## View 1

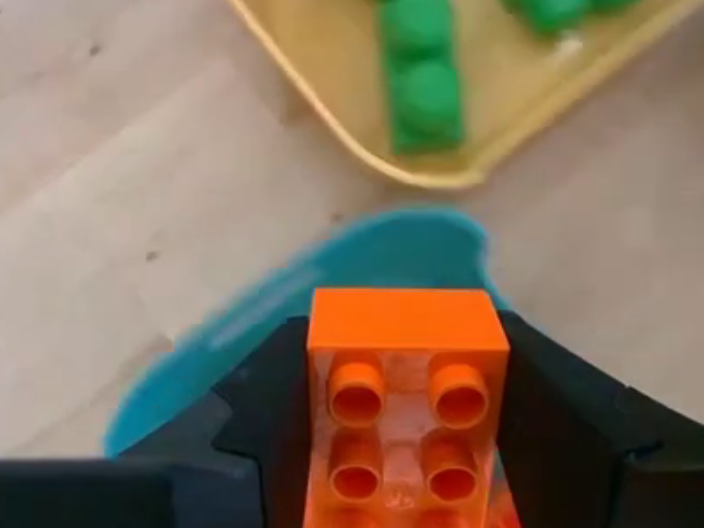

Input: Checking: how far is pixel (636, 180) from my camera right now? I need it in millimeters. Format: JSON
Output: {"estimate_mm": 265}
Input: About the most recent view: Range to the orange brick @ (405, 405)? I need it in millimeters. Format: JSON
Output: {"estimate_mm": 90}
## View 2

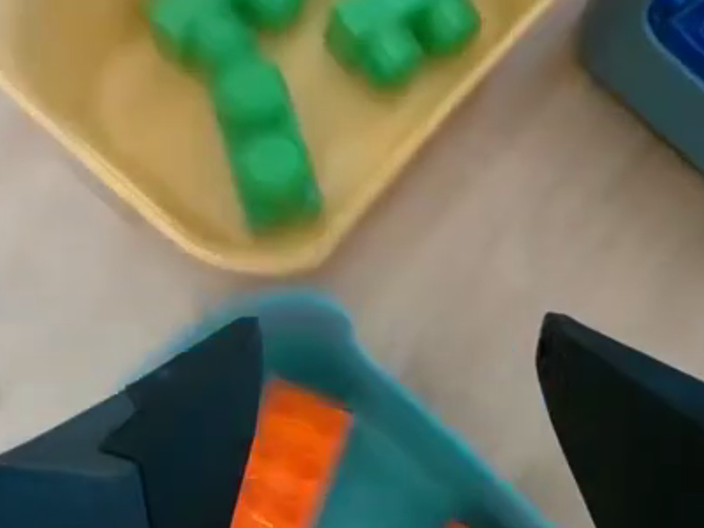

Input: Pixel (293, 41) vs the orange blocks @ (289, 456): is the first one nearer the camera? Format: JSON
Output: {"estimate": false}
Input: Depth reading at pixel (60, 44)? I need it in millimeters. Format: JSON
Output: {"estimate_mm": 207}
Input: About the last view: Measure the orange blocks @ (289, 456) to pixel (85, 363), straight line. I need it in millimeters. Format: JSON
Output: {"estimate_mm": 93}
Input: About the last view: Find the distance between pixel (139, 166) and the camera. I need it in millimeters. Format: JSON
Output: {"estimate_mm": 237}
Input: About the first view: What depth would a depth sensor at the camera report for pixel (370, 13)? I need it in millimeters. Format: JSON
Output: {"estimate_mm": 267}
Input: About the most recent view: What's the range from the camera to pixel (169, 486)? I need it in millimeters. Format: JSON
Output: {"estimate_mm": 67}
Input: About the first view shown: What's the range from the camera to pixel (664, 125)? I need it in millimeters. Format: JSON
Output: {"estimate_mm": 267}
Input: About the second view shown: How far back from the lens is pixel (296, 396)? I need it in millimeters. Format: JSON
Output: {"estimate_mm": 207}
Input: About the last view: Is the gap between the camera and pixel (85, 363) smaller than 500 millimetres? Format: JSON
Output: {"estimate": true}
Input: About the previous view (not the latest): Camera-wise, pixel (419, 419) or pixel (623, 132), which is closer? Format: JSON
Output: {"estimate": "pixel (419, 419)"}
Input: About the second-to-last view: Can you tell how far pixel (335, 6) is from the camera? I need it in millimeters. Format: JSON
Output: {"estimate_mm": 267}
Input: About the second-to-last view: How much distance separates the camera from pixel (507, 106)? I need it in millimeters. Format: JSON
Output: {"estimate_mm": 264}
